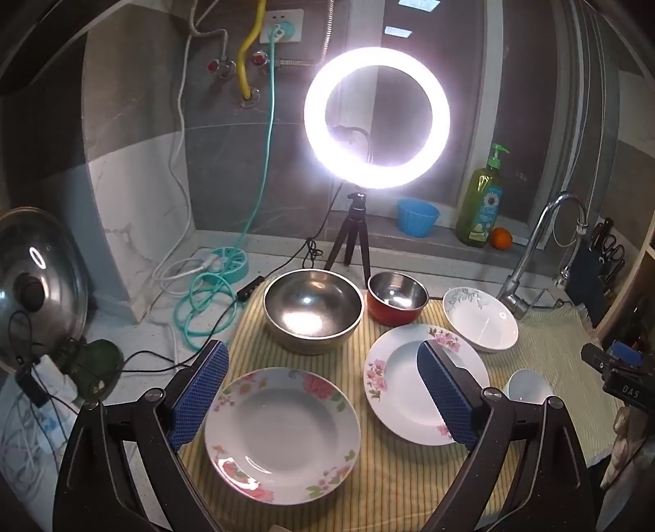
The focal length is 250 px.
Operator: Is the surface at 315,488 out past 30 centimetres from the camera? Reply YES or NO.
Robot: NO
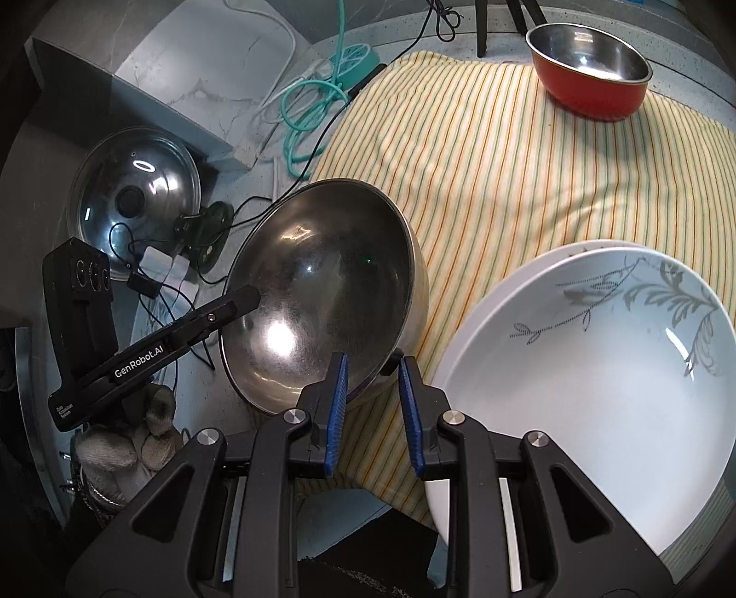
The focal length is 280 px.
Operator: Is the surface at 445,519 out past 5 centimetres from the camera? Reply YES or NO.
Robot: YES
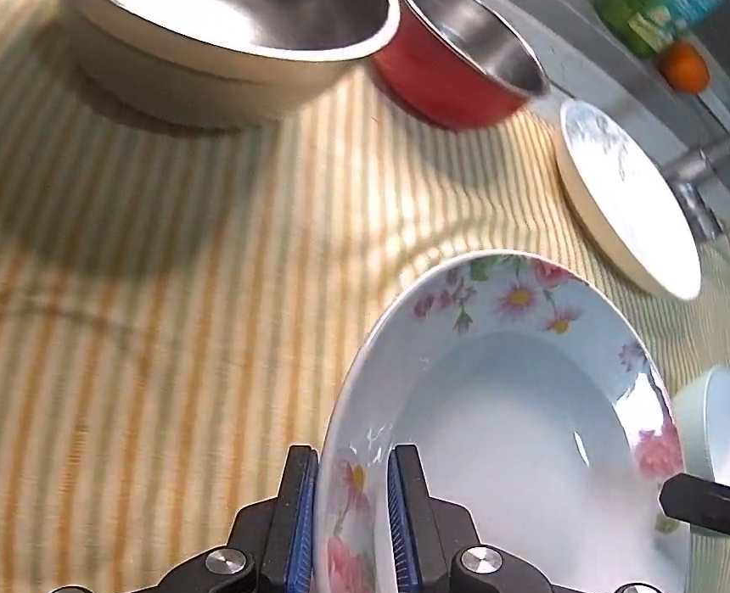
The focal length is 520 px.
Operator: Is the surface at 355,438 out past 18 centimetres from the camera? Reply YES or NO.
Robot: NO
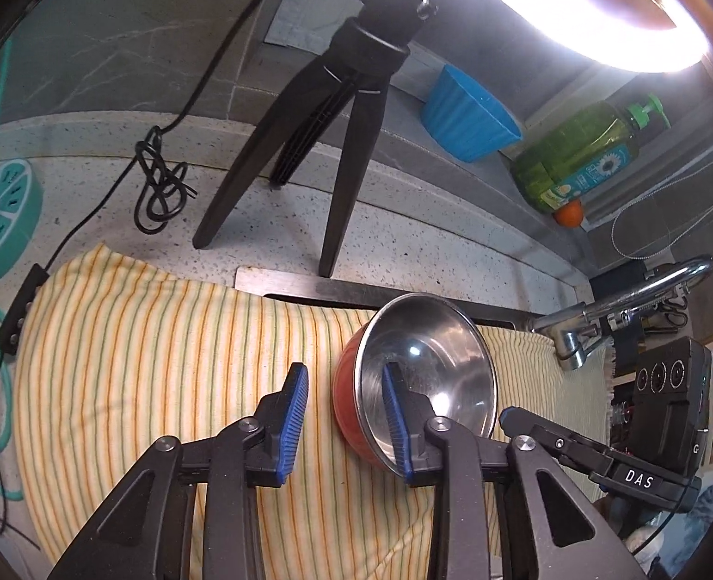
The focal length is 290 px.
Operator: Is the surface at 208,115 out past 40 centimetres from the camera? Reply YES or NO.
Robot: NO
